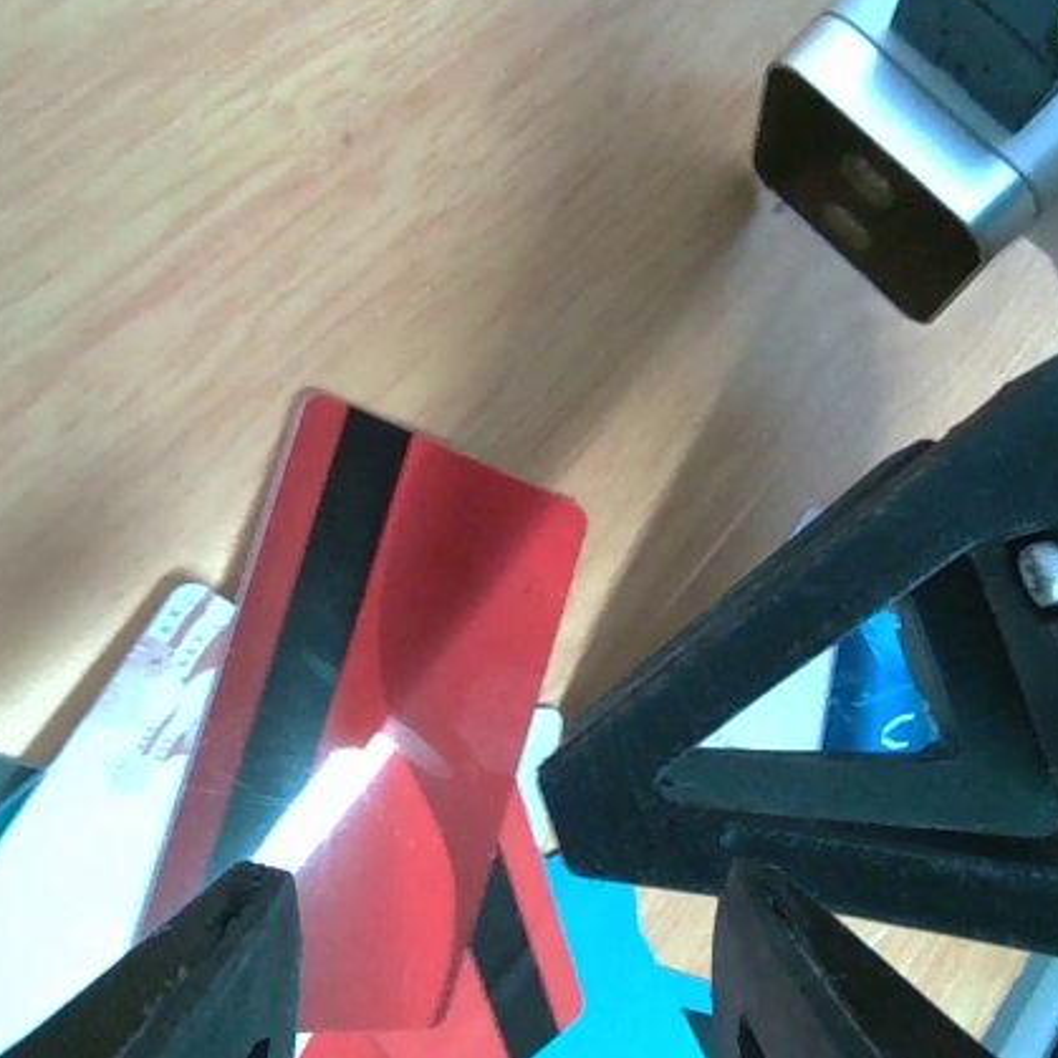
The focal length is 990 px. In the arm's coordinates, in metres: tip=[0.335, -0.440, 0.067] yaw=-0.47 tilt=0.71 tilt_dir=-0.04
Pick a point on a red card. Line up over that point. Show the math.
Red card: at (410, 579)
Where the gripper would land: (279, 760)
Error right in the picture ≈ 0.021 m
Error up in the picture ≈ 0.023 m
Picture right, in the arm's axes = (cos(yaw), sin(yaw)) = (cos(-0.47), sin(-0.47)) = (0.892, -0.453)
Picture up, in the arm's axes = (-sin(yaw), cos(yaw)) = (0.453, 0.892)
Move = error right · picture right + error up · picture up = 0.021 · (0.892, -0.453) + 0.023 · (0.453, 0.892) = (0.029, 0.011) m
Goal = tip + move = (0.335, -0.440) + (0.029, 0.011) = (0.364, -0.429) m
Distance to move = √(0.029² + 0.011²) = 0.031 m
Lined up before the move (within 0.02 m)? 0.031 ≥ 0.02, so no
